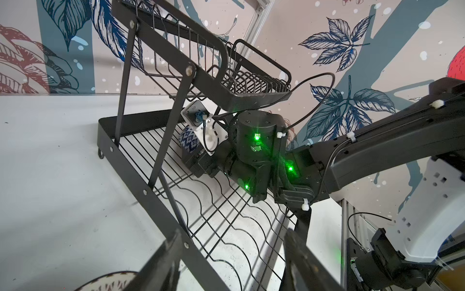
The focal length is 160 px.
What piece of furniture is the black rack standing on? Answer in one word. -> Table
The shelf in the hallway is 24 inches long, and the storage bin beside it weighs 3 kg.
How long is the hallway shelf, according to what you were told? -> 24 inches
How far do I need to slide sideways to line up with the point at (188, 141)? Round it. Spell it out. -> Ten centimetres to the left
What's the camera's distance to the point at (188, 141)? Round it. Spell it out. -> Thirty-nine centimetres
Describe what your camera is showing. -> A black robot arm with glowing green lights reaches into a two-tier black wire rack on a white surface, in front of a wall decorated with painted leaves.
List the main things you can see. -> Black wire rack, robot arm with green lights, white table, leaf-patterned wall
